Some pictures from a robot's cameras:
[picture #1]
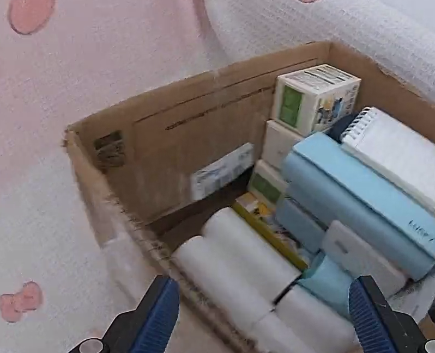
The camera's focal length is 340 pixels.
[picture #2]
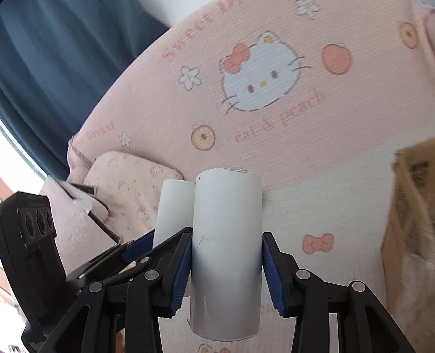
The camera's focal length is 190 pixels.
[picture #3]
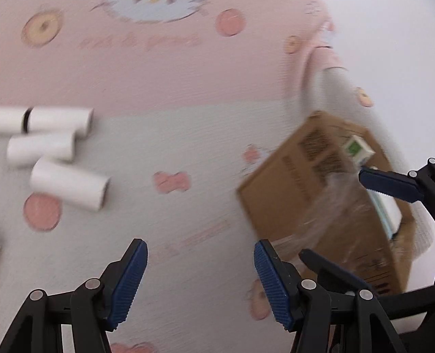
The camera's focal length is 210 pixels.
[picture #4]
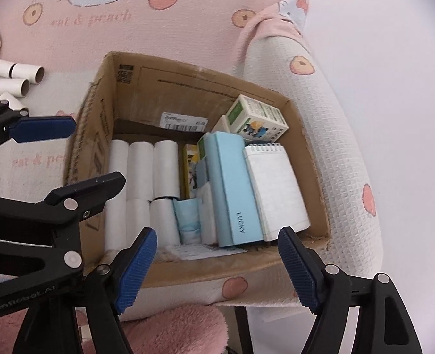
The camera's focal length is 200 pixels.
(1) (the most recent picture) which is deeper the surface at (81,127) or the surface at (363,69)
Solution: The surface at (363,69) sits farther back.
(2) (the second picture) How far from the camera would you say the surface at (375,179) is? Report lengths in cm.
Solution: I'd say 23.5 cm.
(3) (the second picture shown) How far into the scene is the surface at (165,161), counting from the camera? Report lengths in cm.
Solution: It's about 49.5 cm away.
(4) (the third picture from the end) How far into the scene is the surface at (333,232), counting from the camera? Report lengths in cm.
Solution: Around 23.5 cm.
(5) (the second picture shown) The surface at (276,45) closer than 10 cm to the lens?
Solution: no
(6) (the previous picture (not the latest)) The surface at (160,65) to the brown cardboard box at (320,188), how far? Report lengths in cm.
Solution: ~33.2 cm
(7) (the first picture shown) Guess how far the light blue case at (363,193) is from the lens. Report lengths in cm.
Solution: 25.7 cm or so.
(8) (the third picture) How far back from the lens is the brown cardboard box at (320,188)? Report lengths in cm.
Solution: It's roughly 23.1 cm from the lens.
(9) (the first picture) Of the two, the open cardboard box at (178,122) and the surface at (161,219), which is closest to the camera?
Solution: Closer: the open cardboard box at (178,122)
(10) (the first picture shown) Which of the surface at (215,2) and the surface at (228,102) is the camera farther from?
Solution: The surface at (215,2), it's more distant.
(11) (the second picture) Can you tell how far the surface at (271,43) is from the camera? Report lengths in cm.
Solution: That's 29.7 cm.
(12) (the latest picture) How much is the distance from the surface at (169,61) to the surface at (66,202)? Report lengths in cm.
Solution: Just about 20.4 cm.
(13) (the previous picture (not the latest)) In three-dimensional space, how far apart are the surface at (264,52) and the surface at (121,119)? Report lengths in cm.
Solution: It comes to 36.2 cm.
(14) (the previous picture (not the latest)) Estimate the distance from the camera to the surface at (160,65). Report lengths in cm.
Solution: It's roughly 34.0 cm from the lens.
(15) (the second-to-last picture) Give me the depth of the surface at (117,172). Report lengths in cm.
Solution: I'd say 28.4 cm.
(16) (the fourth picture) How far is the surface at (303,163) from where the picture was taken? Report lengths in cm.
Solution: About 23.9 cm.
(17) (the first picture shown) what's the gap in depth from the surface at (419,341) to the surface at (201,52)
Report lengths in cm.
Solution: Just about 42.9 cm.
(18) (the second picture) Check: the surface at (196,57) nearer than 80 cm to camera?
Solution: yes
